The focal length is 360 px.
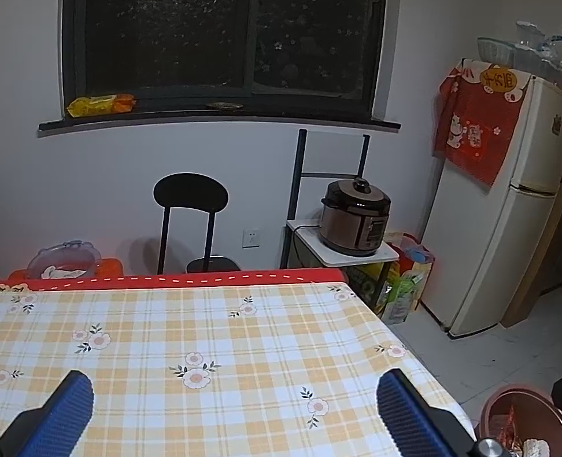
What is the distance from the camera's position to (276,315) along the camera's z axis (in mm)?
613

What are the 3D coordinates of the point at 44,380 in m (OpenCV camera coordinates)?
(-0.344, 0.215, 0.401)

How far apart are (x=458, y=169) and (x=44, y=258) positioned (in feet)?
6.366

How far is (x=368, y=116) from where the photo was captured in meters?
1.696

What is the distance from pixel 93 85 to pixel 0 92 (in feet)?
1.243

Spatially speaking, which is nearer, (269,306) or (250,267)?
(269,306)

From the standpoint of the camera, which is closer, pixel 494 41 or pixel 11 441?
pixel 11 441

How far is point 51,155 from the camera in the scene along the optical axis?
1.131 meters

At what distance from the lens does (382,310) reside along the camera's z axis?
174.1cm

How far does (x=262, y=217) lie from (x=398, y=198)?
0.786 metres

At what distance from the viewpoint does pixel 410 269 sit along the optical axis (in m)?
1.745

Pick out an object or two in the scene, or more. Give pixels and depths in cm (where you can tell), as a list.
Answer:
- yellow plaid tablecloth (177, 425): 39.0 cm
- bin (547, 423)
- black chair (191, 193): 110.6 cm

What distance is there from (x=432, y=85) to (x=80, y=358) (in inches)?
74.08

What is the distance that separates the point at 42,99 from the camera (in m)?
1.031

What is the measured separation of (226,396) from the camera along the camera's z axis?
44.6cm

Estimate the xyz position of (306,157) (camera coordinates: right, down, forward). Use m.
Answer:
(0.117, -0.320, 1.589)

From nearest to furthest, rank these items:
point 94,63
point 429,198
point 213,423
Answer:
1. point 213,423
2. point 94,63
3. point 429,198

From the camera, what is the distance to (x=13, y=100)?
3.210 feet
